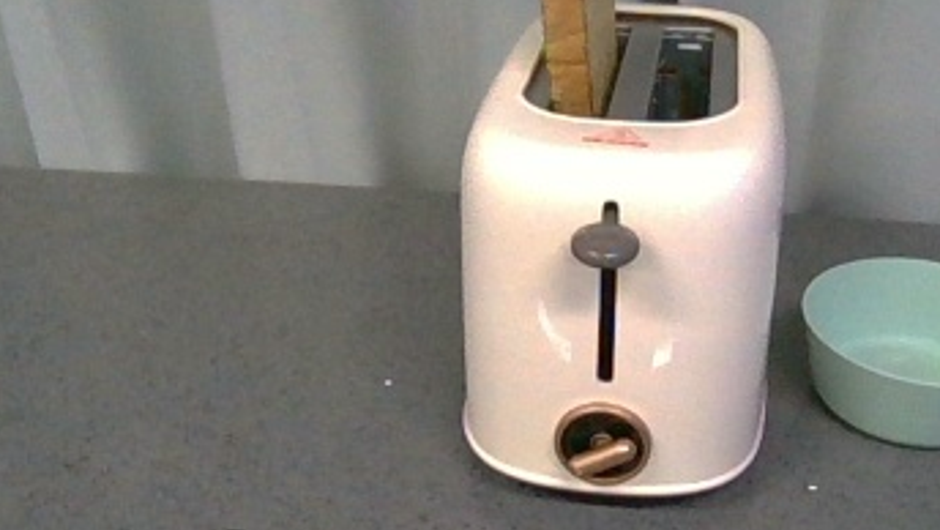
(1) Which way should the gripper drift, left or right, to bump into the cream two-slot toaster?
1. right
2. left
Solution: 1
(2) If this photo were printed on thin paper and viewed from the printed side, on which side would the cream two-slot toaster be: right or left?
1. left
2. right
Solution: 2
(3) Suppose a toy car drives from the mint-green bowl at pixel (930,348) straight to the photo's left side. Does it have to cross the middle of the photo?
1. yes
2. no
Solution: 1
